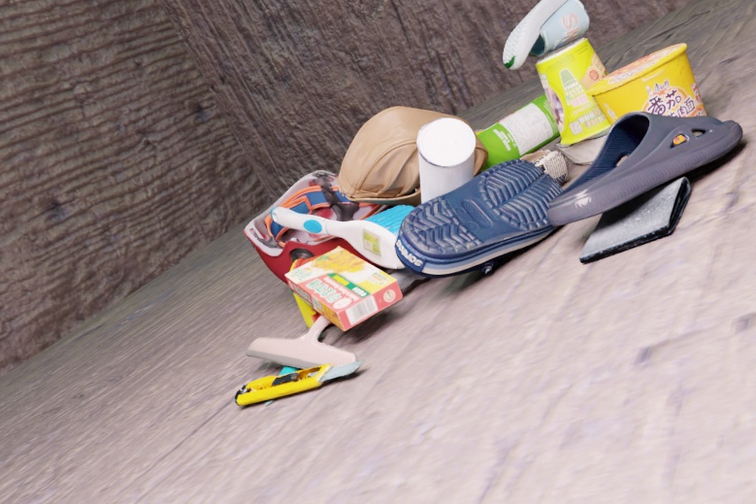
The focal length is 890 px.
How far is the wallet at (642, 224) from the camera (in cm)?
87.5
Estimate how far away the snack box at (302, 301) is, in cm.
114.3
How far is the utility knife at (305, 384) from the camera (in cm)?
92.7
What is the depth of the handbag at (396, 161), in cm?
117.6
